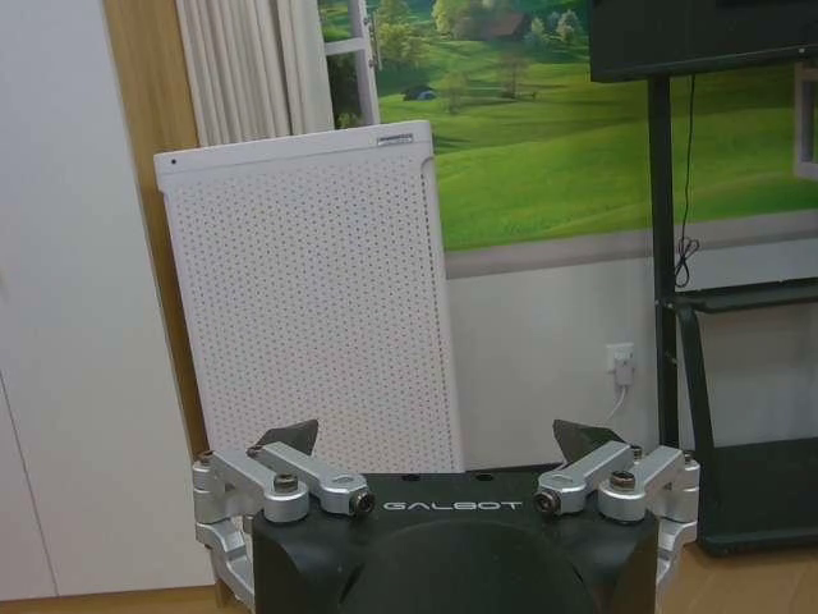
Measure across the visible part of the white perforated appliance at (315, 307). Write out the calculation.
Physical span: about 54.1 cm
Edge pixels: (186, 321), (444, 295)
Span in the image = sqrt((444 - 186)^2 + (321 - 295)^2) = 259 px
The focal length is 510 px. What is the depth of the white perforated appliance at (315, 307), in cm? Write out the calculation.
Depth = focal length * physical span / span in the image = 510 * 54.1 / 259 = 106.5 cm
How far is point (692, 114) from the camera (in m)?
1.408
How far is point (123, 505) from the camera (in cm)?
116.0
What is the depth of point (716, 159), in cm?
143.6
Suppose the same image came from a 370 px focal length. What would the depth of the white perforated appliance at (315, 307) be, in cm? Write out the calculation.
Depth = focal length * physical span / span in the image = 370 * 54.1 / 259 = 77.3 cm
